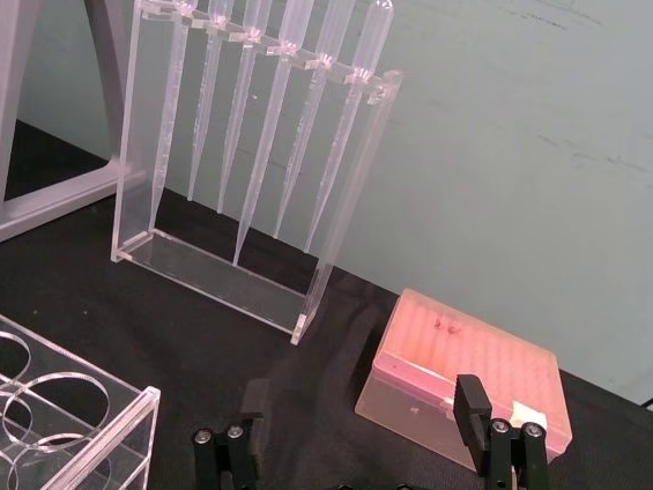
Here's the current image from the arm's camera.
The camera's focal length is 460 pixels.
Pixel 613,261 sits 0.623 meters from the camera.
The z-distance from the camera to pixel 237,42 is 0.270 meters.
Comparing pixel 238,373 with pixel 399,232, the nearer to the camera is pixel 238,373.
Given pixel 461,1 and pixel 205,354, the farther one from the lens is pixel 461,1.
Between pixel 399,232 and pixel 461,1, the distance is 0.326 meters.
